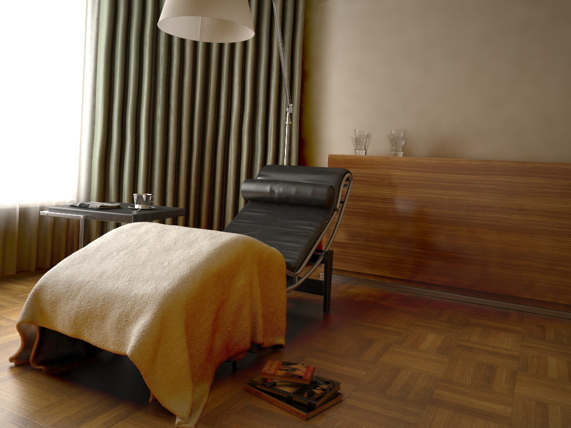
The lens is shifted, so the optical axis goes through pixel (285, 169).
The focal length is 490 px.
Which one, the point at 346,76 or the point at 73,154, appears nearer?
the point at 73,154

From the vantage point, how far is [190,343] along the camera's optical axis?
1.64 meters

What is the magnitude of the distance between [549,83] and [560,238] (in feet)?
3.54

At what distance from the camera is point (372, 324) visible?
2551mm

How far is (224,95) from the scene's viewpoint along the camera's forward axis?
375 cm

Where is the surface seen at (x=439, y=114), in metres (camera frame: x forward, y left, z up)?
(3.61, -1.13, 0.40)

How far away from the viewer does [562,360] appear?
2.18 meters

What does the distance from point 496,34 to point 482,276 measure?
5.50ft

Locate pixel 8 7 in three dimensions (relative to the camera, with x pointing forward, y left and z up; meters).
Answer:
(2.93, 1.65, 0.97)

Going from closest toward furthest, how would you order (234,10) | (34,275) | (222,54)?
(234,10) < (34,275) < (222,54)

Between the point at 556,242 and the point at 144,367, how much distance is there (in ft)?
8.02

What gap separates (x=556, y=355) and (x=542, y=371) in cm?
26

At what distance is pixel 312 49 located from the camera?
161 inches

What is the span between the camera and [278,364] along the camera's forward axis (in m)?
1.78

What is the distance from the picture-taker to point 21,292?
109 inches

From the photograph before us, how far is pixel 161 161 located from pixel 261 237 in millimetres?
1243

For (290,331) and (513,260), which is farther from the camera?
(513,260)

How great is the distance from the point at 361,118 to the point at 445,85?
67 cm

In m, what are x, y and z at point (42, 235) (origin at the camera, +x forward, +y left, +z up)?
(3.23, 1.59, -0.43)

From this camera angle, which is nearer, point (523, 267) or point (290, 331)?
point (290, 331)

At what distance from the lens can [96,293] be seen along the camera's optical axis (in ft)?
5.43

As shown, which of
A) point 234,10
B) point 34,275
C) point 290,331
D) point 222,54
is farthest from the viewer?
point 222,54

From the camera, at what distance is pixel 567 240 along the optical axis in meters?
2.84
